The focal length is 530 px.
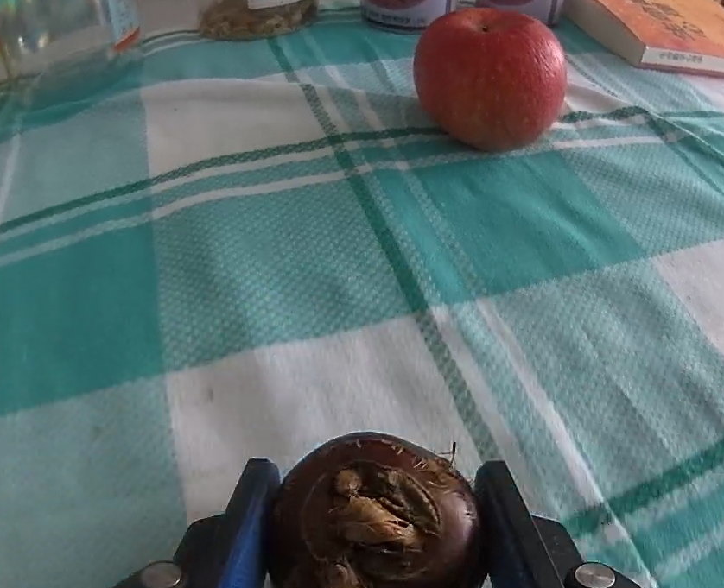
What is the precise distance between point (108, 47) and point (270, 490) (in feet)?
0.904

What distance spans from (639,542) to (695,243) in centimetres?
13.5

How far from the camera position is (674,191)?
21.4cm

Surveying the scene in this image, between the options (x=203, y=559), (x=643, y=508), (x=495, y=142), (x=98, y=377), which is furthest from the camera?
(x=495, y=142)

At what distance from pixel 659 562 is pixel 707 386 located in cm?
6.5

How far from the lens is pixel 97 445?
0.437 feet

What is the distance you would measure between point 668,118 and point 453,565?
28.0 cm

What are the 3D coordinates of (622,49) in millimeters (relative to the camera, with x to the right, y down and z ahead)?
(176, -171, 307)

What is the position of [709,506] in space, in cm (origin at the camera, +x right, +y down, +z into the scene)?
(10.1, 6.0, 12.1)

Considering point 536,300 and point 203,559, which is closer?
point 203,559

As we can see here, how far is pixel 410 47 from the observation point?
0.293 meters

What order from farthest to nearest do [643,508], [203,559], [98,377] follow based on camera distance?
[98,377] > [643,508] > [203,559]

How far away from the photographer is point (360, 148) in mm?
219

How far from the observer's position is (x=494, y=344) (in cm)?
15.8

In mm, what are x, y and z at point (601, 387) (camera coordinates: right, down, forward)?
(73, 27, 149)

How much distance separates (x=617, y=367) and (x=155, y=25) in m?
0.354

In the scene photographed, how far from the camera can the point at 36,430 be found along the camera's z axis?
135 millimetres

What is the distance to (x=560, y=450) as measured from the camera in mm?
135

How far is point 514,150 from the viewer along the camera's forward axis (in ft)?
0.739

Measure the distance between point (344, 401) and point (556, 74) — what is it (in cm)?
15.4

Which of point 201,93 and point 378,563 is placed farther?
point 201,93

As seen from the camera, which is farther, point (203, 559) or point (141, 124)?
point (141, 124)

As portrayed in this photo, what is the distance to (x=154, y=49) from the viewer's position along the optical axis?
11.55 inches
